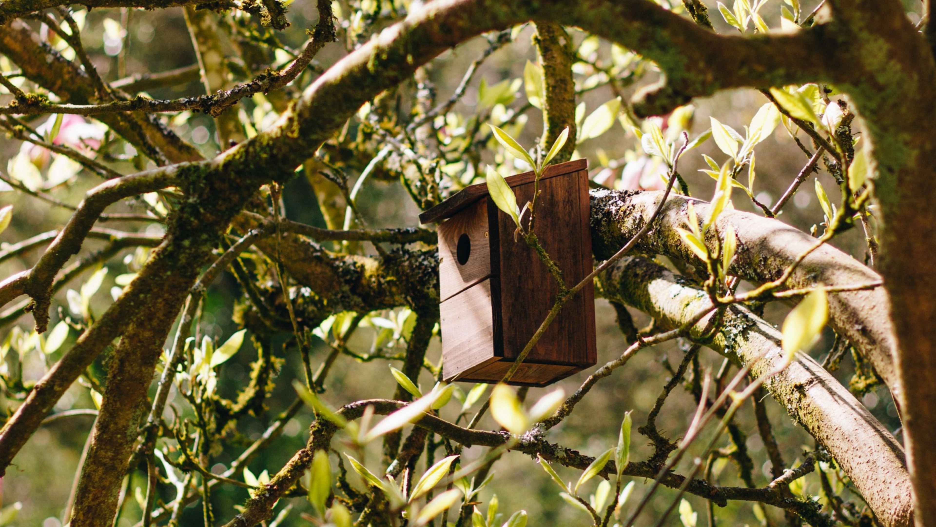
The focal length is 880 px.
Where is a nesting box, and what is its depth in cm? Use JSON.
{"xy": [515, 281], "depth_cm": 104.0}
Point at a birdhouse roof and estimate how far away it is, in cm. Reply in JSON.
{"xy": [481, 190], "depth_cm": 106.4}
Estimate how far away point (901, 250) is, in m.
0.596
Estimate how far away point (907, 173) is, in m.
0.595
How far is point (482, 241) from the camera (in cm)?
106.3
